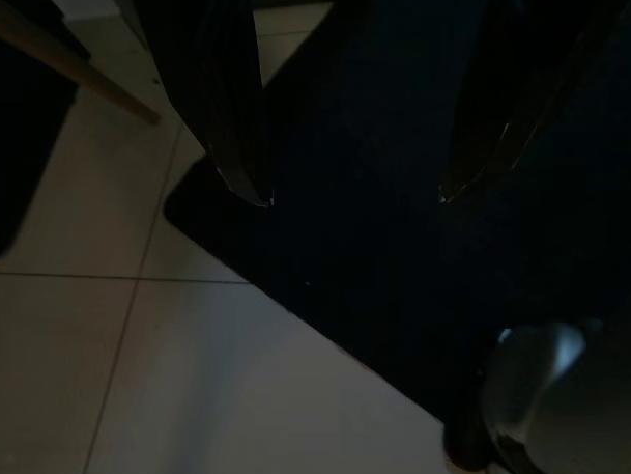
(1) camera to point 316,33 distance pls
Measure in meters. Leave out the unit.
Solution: 0.838
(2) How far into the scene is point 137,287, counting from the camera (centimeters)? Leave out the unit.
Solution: 71.9
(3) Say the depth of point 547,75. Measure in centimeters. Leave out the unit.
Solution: 6.5
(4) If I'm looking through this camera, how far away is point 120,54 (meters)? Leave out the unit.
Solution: 0.936
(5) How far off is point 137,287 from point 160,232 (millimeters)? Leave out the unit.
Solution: 104
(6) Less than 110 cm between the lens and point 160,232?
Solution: yes
